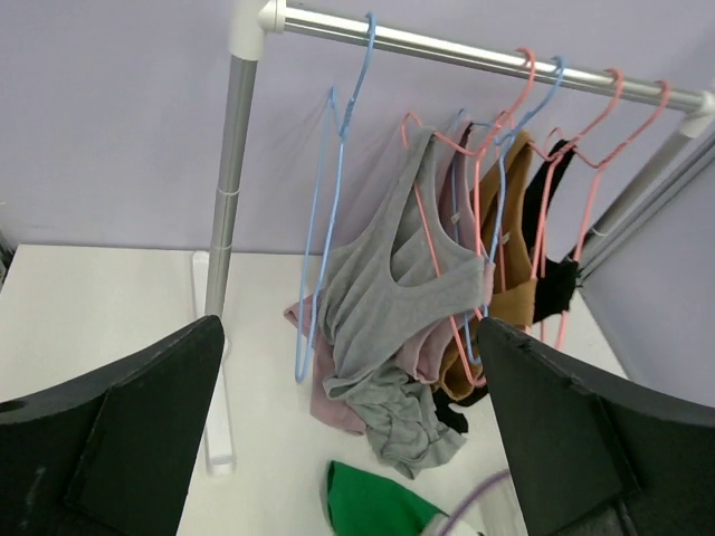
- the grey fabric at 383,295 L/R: right
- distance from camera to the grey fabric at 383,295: 22.8 inches
